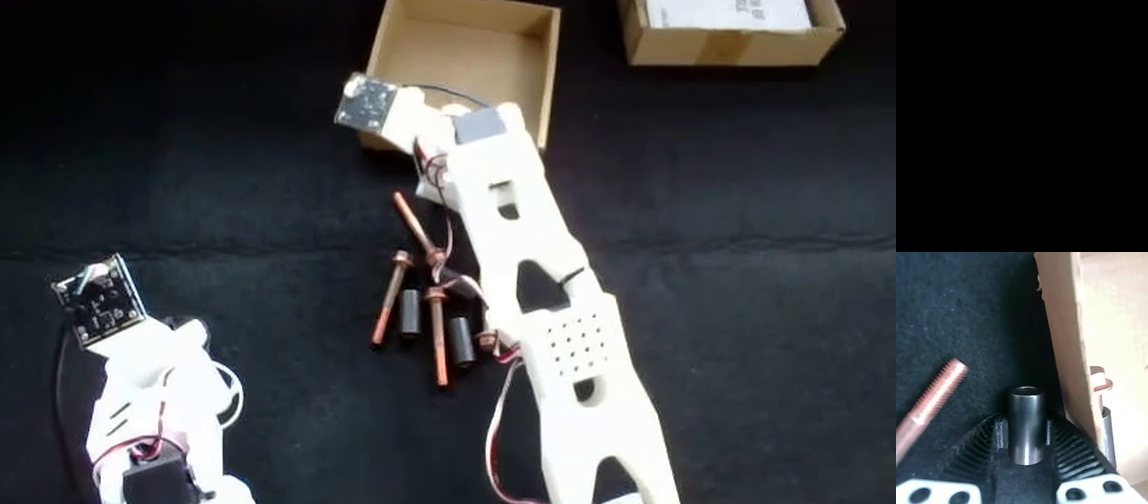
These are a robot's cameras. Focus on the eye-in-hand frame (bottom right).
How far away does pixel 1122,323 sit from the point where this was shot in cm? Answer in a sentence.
The depth is 13.5 cm.
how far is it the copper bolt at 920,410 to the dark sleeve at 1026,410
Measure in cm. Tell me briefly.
~4.9 cm
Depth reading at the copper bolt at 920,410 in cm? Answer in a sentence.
It's 11.5 cm away.
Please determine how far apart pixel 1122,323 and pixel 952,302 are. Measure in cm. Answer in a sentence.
My estimate is 9.3 cm.
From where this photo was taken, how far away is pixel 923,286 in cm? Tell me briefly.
Around 10.9 cm.
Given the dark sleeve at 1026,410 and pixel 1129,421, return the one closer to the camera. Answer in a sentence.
I'd say the dark sleeve at 1026,410.
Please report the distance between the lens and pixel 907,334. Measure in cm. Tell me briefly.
Around 11.2 cm.
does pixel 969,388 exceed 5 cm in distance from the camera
yes
